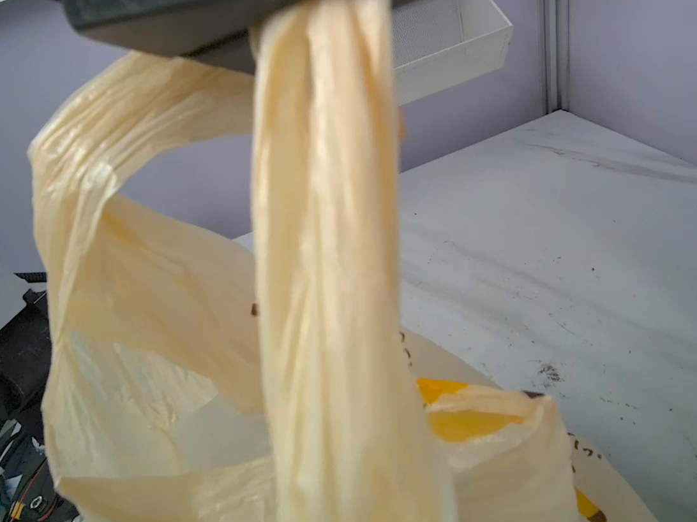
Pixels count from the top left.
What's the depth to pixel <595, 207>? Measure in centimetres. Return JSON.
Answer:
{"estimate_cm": 50.5}
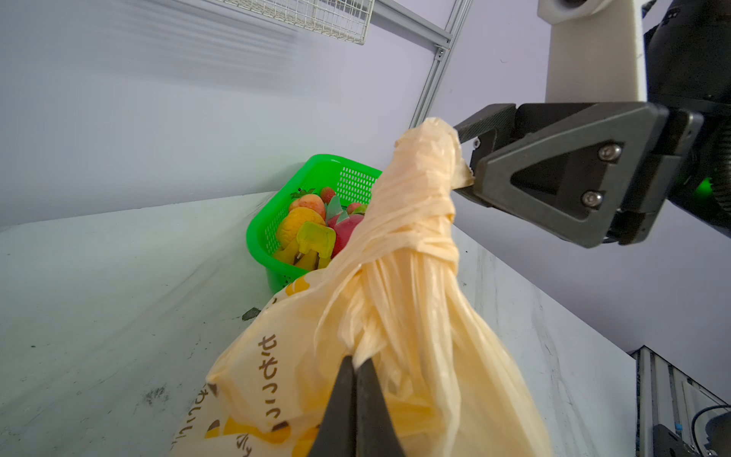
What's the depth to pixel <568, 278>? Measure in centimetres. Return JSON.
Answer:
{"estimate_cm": 62.2}
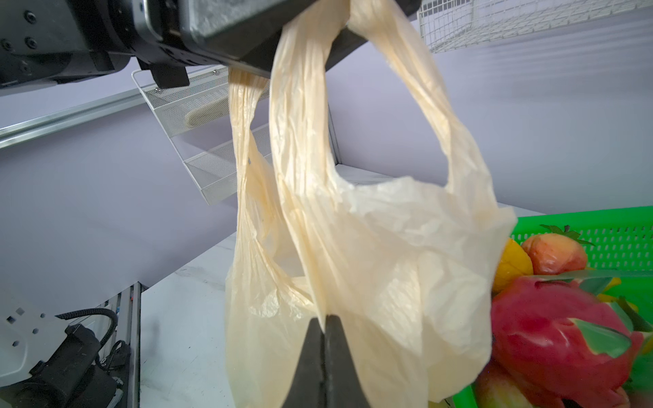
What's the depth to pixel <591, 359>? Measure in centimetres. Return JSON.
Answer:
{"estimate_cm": 16.2}
